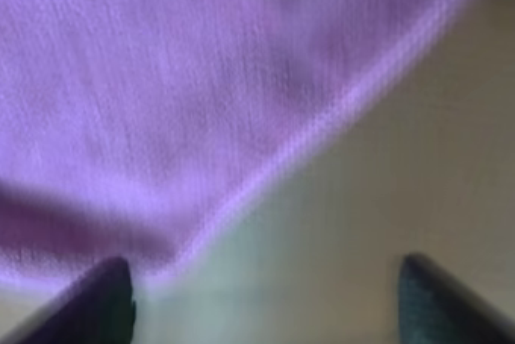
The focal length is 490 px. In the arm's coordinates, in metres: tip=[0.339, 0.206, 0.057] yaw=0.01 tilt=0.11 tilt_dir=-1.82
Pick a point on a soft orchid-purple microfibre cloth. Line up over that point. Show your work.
Soft orchid-purple microfibre cloth: pixel (97, 20)
Where the gripper would land: (266, 108)
Error right in the image ≈ -0.049 m
Error up in the image ≈ 0.028 m
Image right, in the arm's axes = (cos(yaw), sin(yaw)) = (cos(0.01), sin(0.01)) = (1.000, 0.010)
Image up, in the arm's axes = (-sin(yaw), cos(yaw)) = (-0.010, 1.000)
Move = error right × image right + error up × image up = -0.049 × (1.000, 0.010) + 0.028 × (-0.010, 1.000) = (-0.049, 0.028) m
Goal = tip + move = (0.339, 0.206) + (-0.049, 0.028) = (0.290, 0.234) m
Distance to move = √((-0.049)² + 0.028²) = 0.056 m
Lined up already (within 0.02 m)? 0.056 ≥ 0.02, so no
